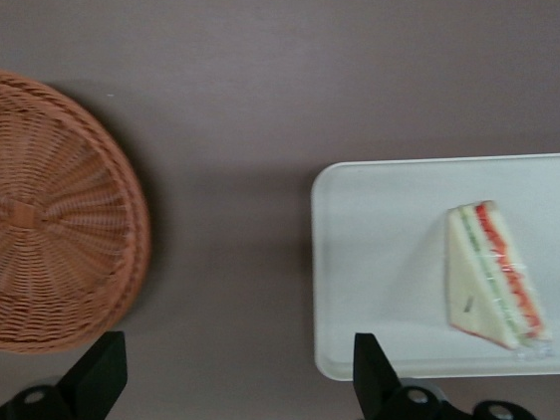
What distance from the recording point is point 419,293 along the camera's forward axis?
1.463 feet

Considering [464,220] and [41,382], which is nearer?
[464,220]

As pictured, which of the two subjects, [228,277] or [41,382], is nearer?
[228,277]

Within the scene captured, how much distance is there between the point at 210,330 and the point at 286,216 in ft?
0.555

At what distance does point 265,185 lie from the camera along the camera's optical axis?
0.417 m

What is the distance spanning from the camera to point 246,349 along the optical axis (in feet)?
1.533

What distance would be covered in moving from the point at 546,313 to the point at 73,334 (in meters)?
0.533

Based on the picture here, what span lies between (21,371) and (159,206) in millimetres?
292

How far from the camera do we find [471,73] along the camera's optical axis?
0.387 m

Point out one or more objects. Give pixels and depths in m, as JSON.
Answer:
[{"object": "sandwich", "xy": [497, 290], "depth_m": 0.366}, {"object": "tray", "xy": [369, 269], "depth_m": 0.439}, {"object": "basket", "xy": [31, 209], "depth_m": 0.411}]

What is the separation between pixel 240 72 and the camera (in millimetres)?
388

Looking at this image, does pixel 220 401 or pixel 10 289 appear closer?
pixel 10 289

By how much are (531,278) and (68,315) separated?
0.524 meters

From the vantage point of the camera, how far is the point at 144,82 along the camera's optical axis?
389mm

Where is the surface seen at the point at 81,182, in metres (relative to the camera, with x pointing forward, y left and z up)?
(0.402, 0.210, 0.029)

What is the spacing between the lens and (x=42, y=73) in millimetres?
387

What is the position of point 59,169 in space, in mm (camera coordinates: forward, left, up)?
(399, 232, 42)

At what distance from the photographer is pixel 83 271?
0.428 meters
